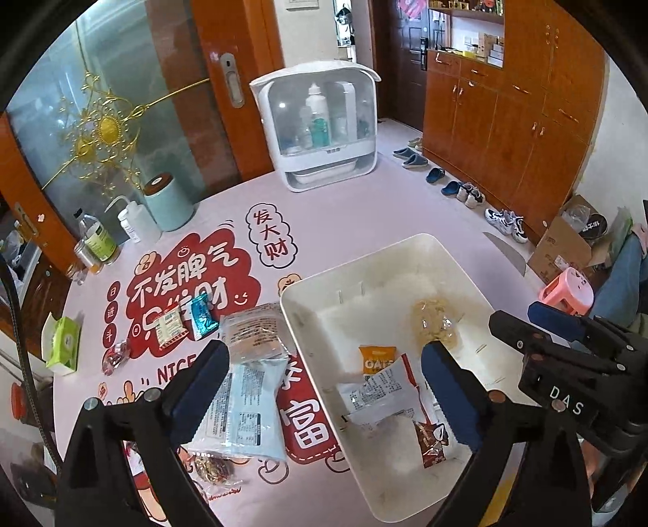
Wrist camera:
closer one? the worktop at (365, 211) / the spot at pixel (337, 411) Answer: spot at pixel (337, 411)
